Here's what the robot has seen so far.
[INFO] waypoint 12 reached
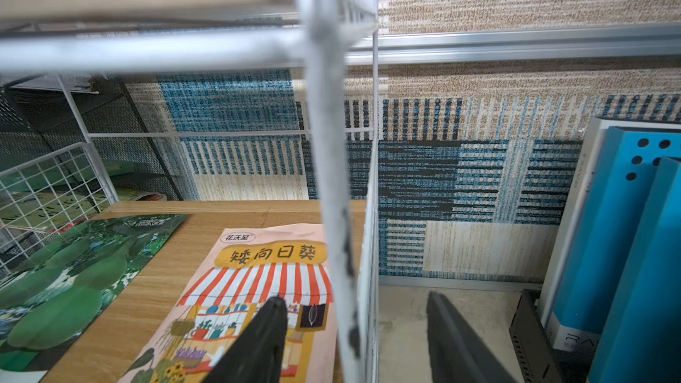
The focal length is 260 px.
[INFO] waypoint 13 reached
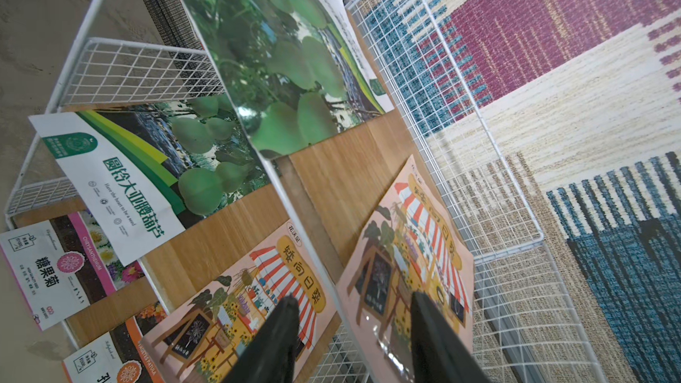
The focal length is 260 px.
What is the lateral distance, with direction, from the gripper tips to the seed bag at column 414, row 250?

right by 38 mm

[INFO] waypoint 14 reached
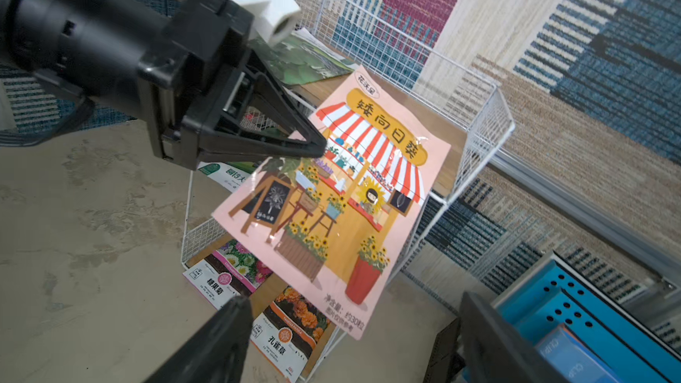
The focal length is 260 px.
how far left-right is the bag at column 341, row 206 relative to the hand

left by 12 mm

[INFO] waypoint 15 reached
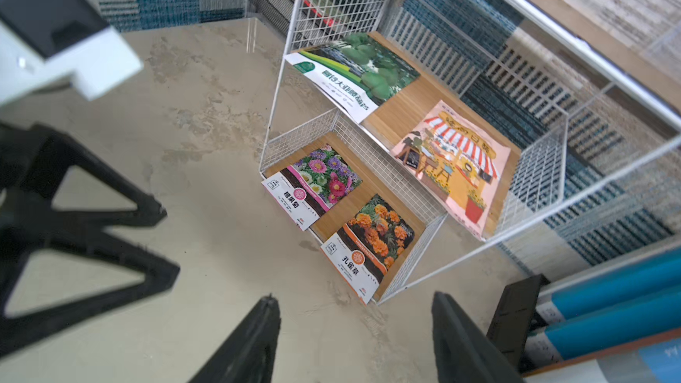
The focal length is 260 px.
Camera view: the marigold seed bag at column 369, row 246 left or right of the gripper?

right

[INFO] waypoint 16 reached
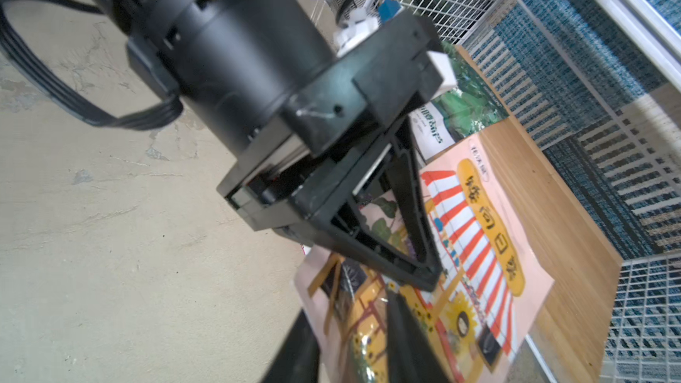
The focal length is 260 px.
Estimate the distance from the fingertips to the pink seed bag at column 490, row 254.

117 mm

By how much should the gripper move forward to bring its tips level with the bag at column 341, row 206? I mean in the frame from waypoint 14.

98 mm

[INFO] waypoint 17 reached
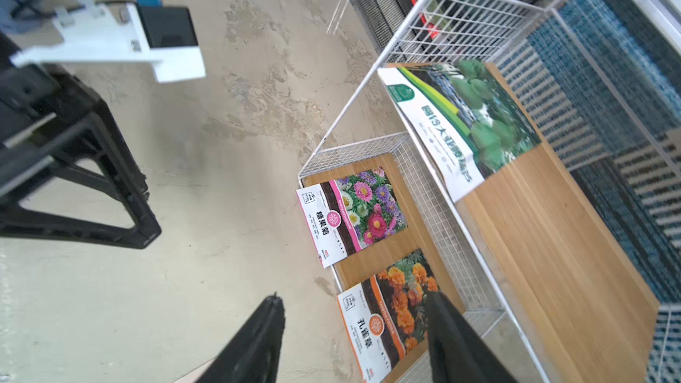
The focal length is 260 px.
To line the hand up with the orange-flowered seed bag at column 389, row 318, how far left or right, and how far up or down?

right by 48 mm and down by 270 mm

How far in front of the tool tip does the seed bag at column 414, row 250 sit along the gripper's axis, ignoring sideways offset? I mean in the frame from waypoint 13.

68 mm

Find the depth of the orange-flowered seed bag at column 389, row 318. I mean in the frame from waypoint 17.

378 mm

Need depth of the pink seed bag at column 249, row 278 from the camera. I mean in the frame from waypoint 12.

188 mm

